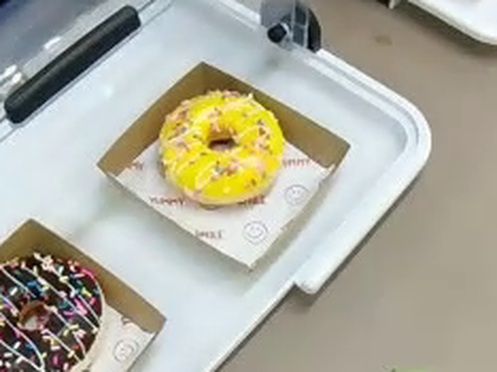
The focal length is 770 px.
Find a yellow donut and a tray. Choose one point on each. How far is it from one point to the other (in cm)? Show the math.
Yellow donut: pixel (219, 141), depth ~ 59.4 cm
Tray: pixel (18, 173), depth ~ 60.1 cm
Gap in the image plane ~ 16.0 cm
Depth gap = 60.1 - 59.4 = 0.7 cm
Total distance = sqrt(gap in the image plane**2 + depth gap**2) = sqrt(16.0**2 + 0.7**2) = 16.0 cm
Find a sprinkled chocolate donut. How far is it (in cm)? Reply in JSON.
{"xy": [37, 311], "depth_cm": 49.7}
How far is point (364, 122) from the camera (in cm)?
58.7
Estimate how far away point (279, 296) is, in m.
0.51
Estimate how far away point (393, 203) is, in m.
0.56
